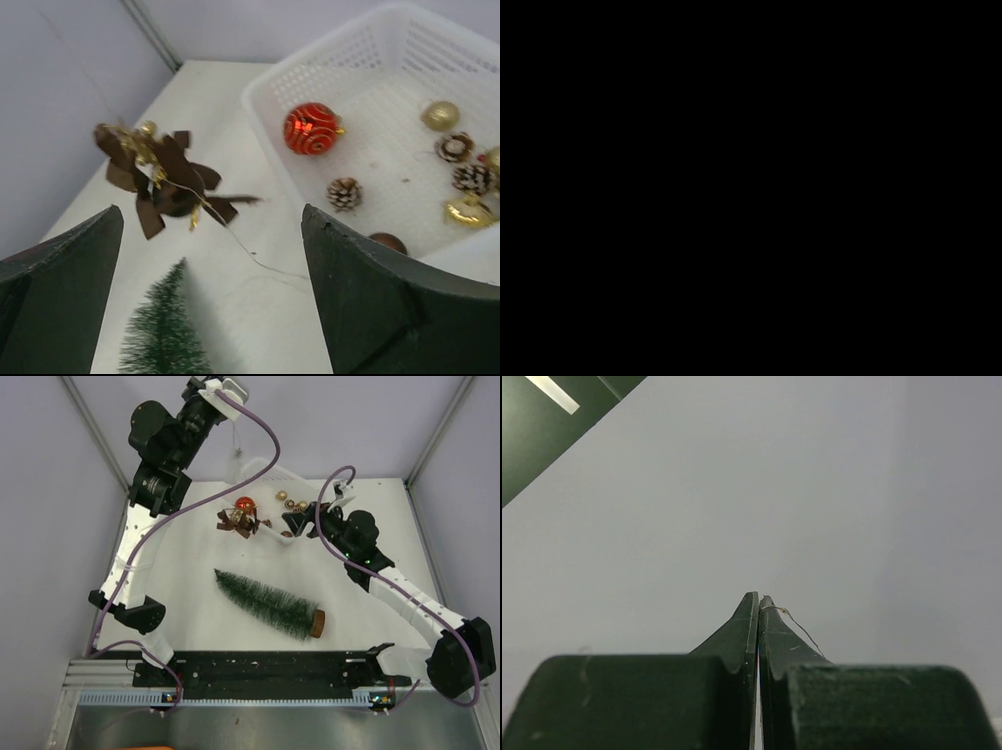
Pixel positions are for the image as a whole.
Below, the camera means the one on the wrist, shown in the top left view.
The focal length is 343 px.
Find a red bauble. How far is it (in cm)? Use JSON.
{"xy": [310, 129], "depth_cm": 45.3}
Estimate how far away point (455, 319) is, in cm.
5.5
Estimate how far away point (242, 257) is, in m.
0.468
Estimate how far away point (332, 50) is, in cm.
50.2
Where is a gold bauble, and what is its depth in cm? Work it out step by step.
Location: (440, 114)
Endpoints: (430, 104), (452, 126)
Size in pixels = sqrt((452 - 430)^2 + (126 - 104)^2) = 31 px
Real size: about 3.8 cm
Depth = focal length * real size / size in pixels = 343 * 3.8 / 31 = 42.0 cm
